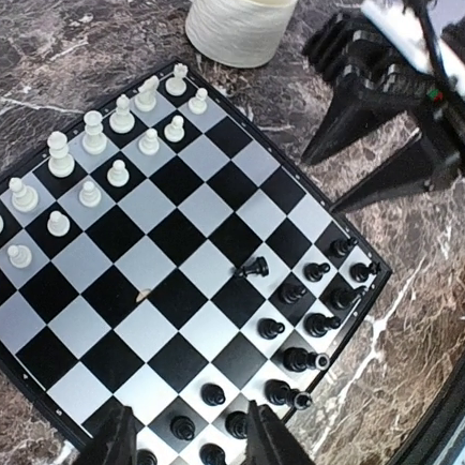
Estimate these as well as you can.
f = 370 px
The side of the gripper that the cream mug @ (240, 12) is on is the right.
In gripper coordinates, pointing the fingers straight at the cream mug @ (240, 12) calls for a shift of 0.05 meters to the right and 0.14 meters up.
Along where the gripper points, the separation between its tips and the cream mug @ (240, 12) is 0.27 meters.
